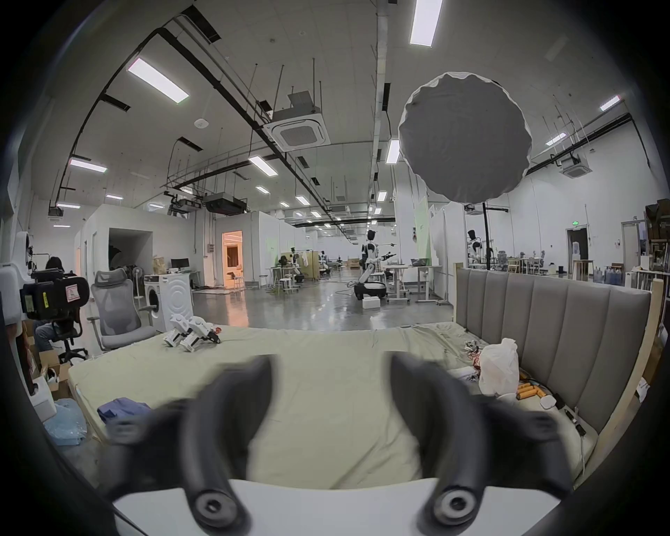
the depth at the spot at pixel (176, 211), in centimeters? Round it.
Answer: 626cm.
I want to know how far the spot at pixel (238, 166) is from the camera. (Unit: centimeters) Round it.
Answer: 463cm.
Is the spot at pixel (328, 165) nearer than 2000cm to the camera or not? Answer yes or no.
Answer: Yes.
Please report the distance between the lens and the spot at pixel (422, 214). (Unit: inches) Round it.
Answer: 157in.
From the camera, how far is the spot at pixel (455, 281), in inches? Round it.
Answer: 44in.
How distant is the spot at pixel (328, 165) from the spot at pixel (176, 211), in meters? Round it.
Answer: 6.72m.
